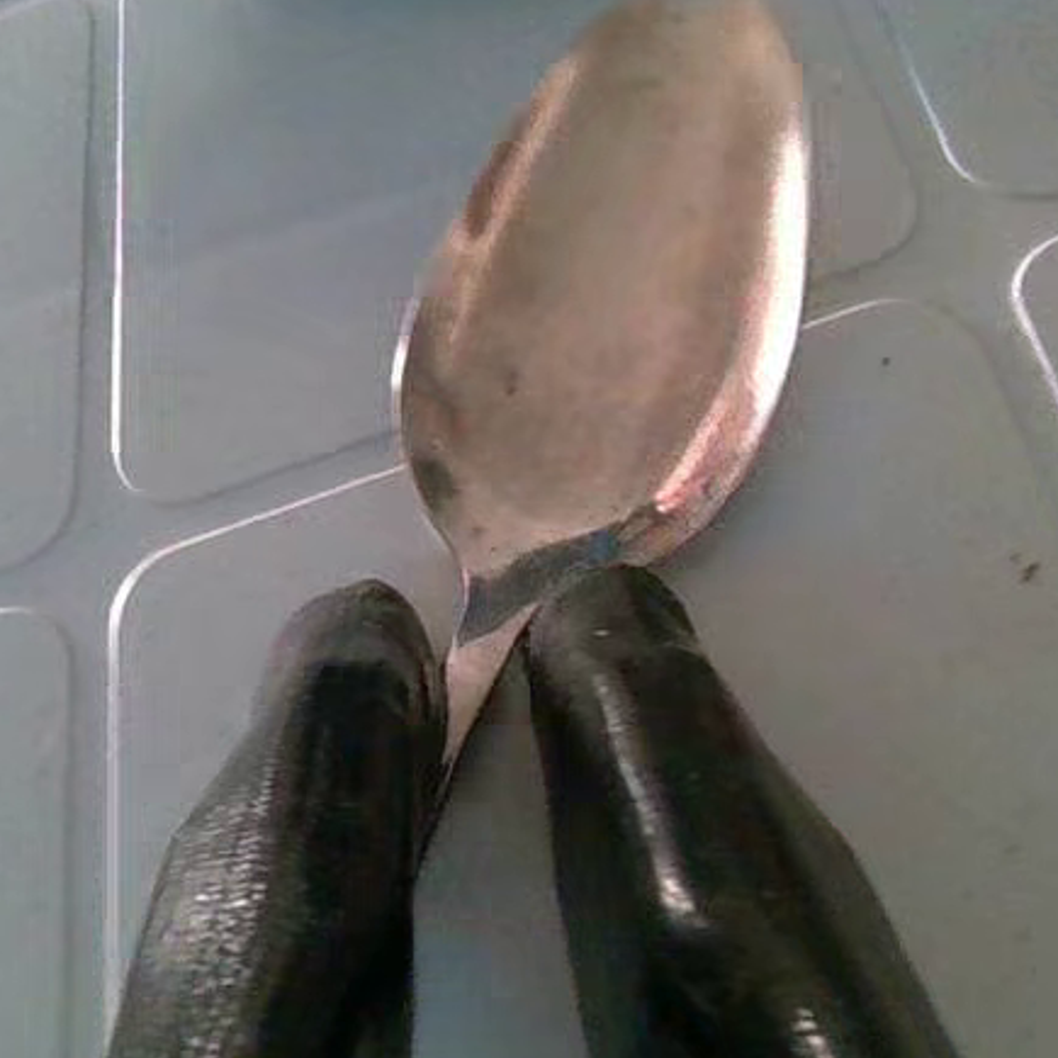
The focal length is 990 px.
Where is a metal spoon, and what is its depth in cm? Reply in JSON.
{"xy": [611, 351], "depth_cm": 10.8}
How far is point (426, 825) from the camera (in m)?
0.09
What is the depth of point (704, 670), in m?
0.08
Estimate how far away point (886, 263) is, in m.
0.11
